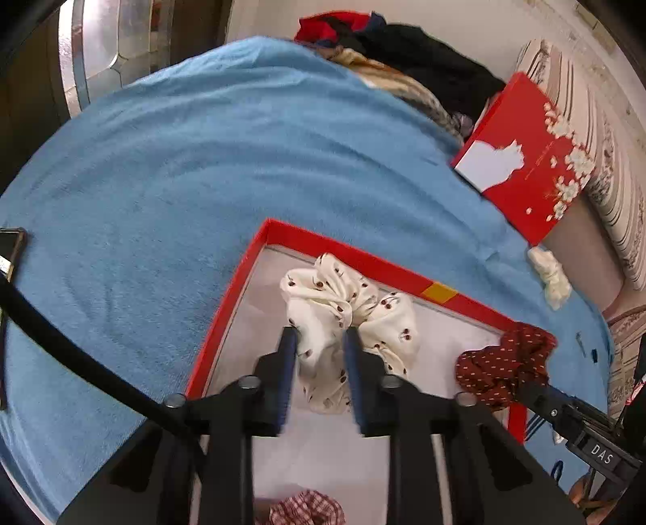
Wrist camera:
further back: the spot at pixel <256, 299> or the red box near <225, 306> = spot at pixel <256, 299>
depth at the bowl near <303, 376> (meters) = not in the image
